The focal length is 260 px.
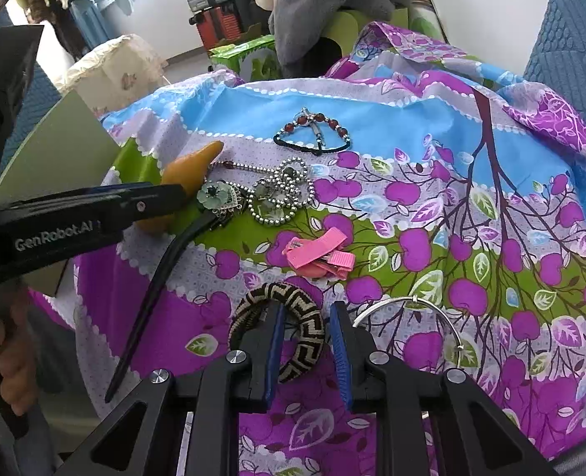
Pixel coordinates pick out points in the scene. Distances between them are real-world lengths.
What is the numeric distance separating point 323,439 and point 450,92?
0.283 m

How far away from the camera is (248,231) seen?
155 mm

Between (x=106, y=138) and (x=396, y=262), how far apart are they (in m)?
0.287

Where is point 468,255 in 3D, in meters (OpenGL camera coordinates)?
(0.104, -0.010, -0.126)

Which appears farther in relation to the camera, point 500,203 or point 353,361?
point 500,203

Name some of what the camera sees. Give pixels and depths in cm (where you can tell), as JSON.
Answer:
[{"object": "black-and-cream woven bangle", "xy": [294, 323]}, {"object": "thin silver hoop", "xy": [423, 319]}, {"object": "green flower hair stick", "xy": [211, 207], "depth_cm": 15.7}, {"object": "bead bracelet", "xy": [313, 134]}, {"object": "pink hair clip", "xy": [321, 255], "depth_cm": 12.7}]

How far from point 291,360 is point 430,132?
0.184 metres

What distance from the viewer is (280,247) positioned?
0.480 ft

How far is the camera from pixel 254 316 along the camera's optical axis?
12.2 centimetres

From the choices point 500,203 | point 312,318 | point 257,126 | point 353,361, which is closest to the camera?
point 353,361

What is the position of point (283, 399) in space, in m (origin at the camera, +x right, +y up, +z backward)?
(-0.006, -0.078, -0.106)

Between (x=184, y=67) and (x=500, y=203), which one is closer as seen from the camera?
(x=500, y=203)

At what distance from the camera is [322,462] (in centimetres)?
8.5

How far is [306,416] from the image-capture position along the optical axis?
0.329 feet

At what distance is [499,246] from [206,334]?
0.186m

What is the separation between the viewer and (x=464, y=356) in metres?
0.098

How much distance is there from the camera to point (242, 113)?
218 mm

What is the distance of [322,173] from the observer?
16.8 centimetres
